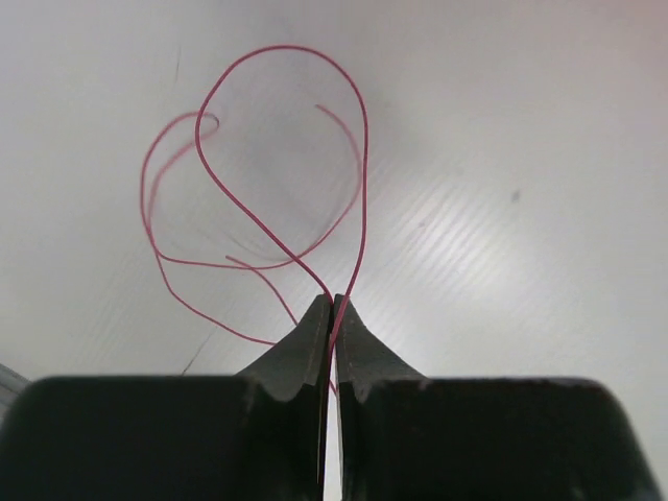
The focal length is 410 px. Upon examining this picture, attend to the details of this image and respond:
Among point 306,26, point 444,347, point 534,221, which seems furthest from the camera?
point 444,347

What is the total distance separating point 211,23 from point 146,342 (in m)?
0.181

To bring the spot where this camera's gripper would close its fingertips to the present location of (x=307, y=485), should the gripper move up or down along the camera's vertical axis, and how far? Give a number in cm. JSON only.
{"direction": "down", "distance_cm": 2.1}

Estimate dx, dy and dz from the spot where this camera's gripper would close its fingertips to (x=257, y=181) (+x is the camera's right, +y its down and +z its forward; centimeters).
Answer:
(-4.0, -5.7, 6.6)

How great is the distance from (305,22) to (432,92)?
6.9cm

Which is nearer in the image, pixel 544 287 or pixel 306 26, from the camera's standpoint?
pixel 306 26

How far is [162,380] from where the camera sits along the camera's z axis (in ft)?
0.109

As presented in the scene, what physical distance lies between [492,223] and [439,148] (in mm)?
49

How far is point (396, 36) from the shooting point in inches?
7.60

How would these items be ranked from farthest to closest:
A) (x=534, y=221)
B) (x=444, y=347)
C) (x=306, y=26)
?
1. (x=444, y=347)
2. (x=534, y=221)
3. (x=306, y=26)

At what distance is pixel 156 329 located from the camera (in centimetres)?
24.5

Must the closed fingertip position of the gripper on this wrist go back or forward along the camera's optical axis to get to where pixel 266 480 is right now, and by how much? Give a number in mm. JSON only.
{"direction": "back", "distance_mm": 110}

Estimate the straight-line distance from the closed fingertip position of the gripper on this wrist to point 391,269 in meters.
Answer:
0.085

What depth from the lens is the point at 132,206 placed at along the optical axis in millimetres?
223

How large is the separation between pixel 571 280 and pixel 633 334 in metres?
0.052

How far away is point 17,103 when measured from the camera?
0.209m

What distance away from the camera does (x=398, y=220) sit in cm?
21.9

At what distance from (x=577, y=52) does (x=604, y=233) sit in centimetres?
9.2

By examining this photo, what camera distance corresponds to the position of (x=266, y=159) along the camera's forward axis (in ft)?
0.697

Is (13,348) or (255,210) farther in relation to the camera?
(13,348)

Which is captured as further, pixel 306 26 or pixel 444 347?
pixel 444 347

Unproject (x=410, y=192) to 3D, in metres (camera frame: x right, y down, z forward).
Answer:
(0.039, -0.034, 0.214)

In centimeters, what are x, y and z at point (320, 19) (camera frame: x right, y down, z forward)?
(-0.7, -11.2, 19.2)

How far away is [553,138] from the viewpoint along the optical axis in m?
0.203

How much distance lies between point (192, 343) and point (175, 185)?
0.095 metres

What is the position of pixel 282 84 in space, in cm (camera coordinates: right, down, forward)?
(-2.7, -8.5, 20.1)

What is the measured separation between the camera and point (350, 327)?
0.359 feet
